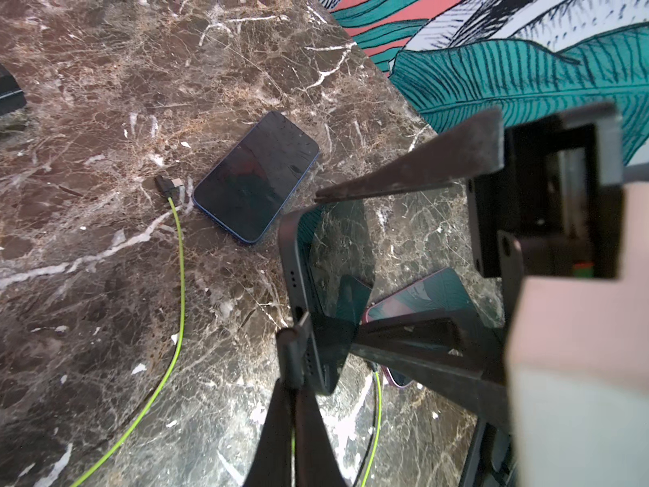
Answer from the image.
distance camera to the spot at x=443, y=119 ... 521 millimetres
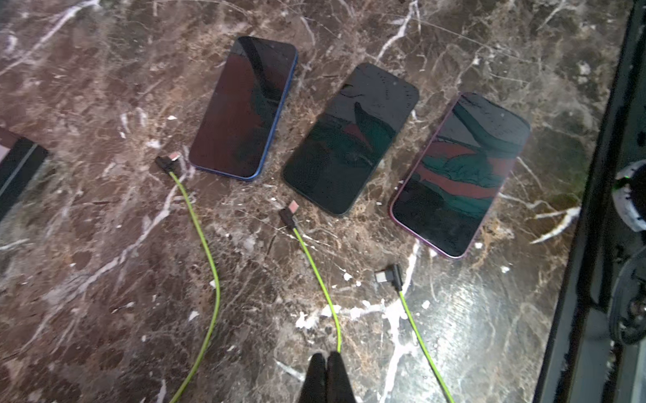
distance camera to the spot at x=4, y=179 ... 244 millimetres
